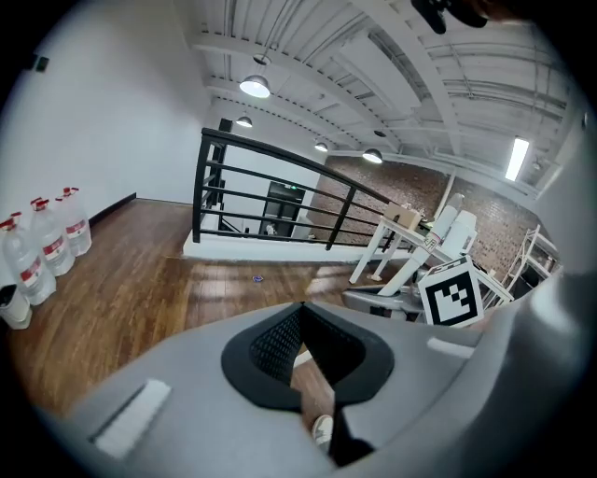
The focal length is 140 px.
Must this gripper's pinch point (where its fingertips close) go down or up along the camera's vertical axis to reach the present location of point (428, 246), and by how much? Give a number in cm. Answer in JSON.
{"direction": "up", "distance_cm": 3.5}

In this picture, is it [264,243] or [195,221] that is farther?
[264,243]

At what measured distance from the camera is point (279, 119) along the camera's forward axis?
4.73 m

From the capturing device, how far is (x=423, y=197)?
289.1cm

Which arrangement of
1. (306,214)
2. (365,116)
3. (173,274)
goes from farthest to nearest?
(306,214) → (365,116) → (173,274)

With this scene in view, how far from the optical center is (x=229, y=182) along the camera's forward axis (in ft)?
16.56

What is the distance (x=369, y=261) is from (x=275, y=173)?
525.7 cm

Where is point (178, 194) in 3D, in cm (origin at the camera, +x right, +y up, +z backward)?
(-382.4, 128.3, -361.3)

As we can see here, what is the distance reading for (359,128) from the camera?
3.63m

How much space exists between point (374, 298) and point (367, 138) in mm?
5776

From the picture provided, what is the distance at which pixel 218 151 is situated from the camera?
4.793ft

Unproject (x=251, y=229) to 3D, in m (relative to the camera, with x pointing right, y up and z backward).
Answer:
(-2.159, 0.258, -6.284)

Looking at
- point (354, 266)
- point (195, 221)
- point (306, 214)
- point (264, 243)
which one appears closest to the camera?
point (195, 221)

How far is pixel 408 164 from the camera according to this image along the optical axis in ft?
10.69

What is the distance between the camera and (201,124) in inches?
136.73

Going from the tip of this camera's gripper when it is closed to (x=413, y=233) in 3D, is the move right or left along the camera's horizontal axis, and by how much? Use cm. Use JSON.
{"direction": "right", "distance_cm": 88.1}

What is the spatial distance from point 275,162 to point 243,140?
5.32 meters

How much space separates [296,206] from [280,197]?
5602mm

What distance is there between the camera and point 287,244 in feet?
5.06

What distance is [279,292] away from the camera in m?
1.02

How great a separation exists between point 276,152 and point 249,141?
215mm

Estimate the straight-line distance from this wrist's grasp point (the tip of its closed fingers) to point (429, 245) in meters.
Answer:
0.21

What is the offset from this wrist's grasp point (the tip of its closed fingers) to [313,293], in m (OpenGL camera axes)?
(0.121, -0.438, -1.009)

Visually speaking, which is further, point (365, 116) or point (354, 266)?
point (365, 116)

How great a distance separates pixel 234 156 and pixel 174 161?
2212 millimetres

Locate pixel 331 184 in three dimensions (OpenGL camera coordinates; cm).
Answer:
(152.1, 231.2, -615.4)

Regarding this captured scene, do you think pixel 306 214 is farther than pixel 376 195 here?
Yes
